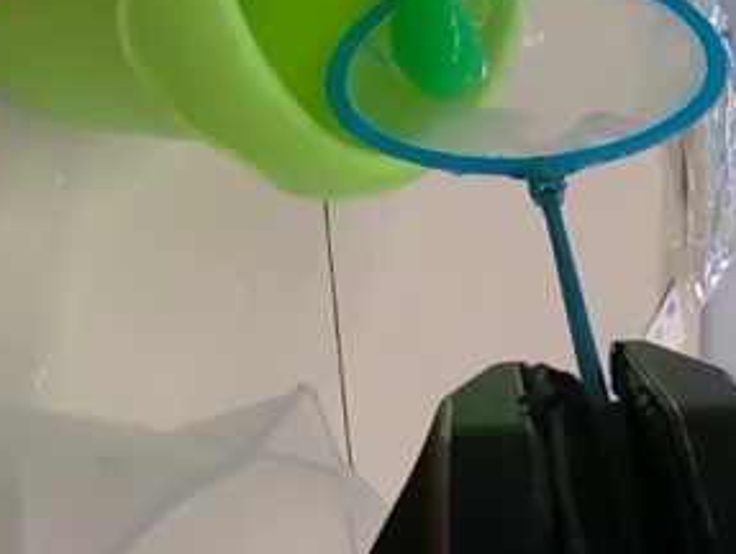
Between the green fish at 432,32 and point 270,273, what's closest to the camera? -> the green fish at 432,32
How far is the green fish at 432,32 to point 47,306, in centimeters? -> 11.3 cm
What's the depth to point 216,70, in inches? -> 6.9 in
